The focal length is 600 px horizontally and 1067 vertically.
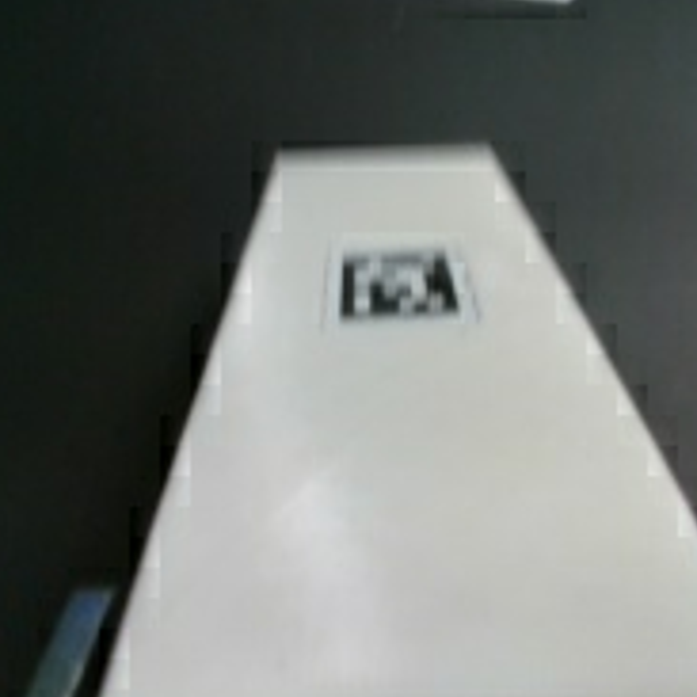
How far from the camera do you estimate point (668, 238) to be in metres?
0.251

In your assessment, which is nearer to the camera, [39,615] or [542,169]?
[39,615]

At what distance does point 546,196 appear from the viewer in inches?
9.30

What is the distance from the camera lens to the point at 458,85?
0.793 ft

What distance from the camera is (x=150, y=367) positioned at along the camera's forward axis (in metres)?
0.161

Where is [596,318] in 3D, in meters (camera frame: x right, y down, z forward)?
(0.092, -0.006, 0.221)

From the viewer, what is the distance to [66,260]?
6.47 inches

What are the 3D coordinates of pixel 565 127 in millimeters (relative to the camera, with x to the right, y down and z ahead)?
(94, -54, 256)

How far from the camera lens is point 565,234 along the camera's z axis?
0.762 feet

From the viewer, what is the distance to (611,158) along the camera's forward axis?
0.259m

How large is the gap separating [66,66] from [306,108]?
74 millimetres

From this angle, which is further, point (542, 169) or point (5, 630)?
point (542, 169)

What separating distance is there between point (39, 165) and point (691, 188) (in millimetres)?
263

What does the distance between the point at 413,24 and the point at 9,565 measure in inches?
7.13

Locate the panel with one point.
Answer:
(405, 470)

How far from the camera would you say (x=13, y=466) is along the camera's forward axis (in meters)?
0.143

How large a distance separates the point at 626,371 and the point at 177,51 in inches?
6.69

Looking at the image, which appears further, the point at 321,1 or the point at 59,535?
the point at 321,1
